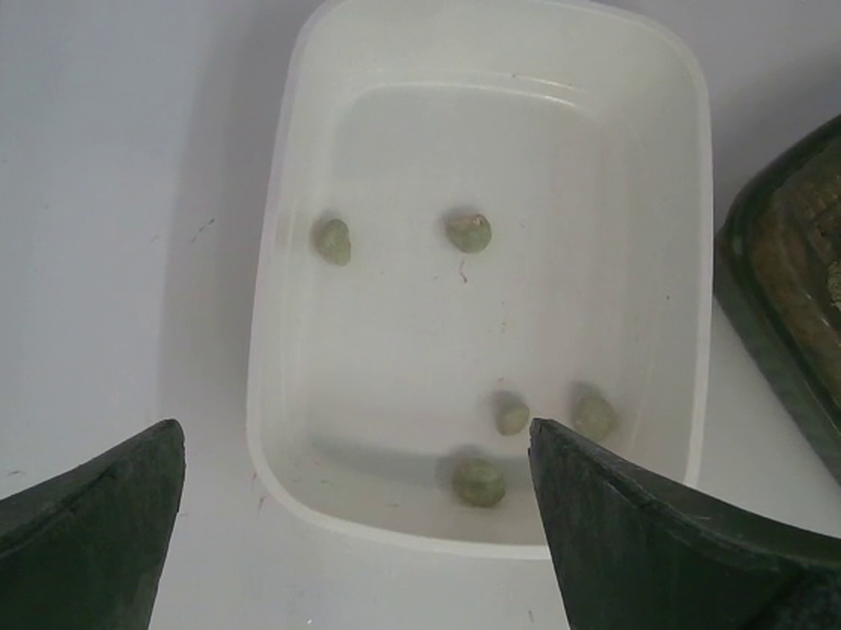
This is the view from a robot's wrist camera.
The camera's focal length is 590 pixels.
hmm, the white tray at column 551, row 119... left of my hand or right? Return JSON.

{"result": "right"}

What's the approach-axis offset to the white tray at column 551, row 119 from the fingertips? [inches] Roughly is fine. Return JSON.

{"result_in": 14}

